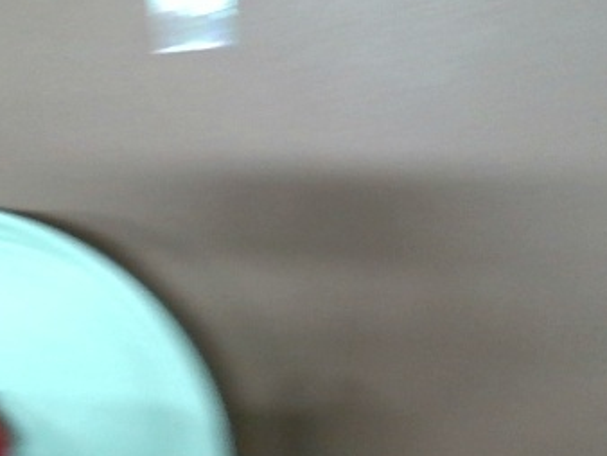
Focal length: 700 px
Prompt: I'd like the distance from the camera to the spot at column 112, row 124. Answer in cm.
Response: 24.1

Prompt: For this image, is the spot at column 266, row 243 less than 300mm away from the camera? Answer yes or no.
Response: yes

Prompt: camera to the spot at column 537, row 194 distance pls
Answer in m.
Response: 0.237

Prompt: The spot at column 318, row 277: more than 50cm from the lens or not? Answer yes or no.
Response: no

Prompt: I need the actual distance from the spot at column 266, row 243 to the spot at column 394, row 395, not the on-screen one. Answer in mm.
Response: 72

